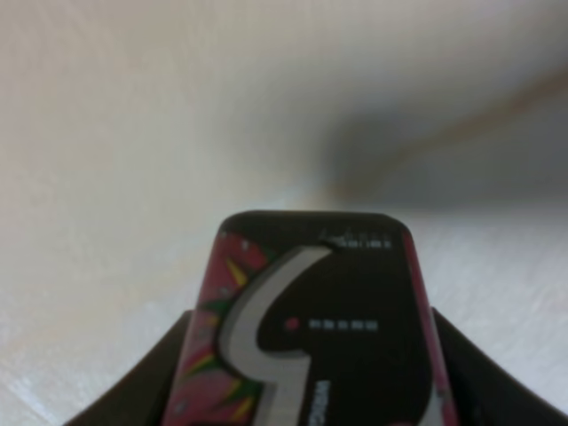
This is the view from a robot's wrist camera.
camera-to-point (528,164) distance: 165mm
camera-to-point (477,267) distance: 185mm
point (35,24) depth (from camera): 153mm
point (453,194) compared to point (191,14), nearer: Point (191,14)
